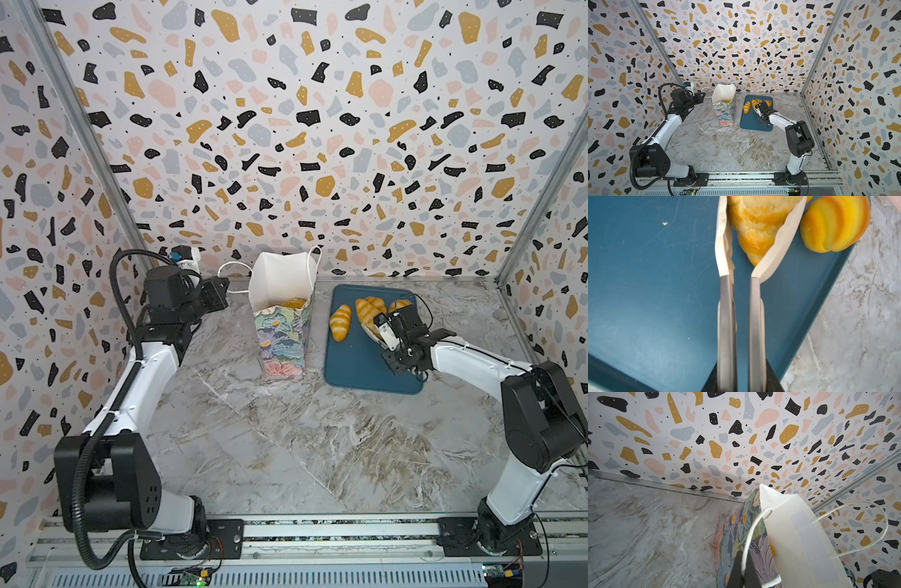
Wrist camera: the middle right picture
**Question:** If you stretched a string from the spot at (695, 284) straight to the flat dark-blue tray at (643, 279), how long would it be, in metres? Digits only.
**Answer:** 0.047

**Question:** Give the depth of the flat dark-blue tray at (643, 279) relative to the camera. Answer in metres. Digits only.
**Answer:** 0.119

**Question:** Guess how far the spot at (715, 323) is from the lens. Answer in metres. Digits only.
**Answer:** 0.139

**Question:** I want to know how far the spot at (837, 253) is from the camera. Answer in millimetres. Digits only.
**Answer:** 195

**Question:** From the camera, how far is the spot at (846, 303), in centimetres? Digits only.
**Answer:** 20.7

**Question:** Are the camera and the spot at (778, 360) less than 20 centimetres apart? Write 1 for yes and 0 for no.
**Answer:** 1

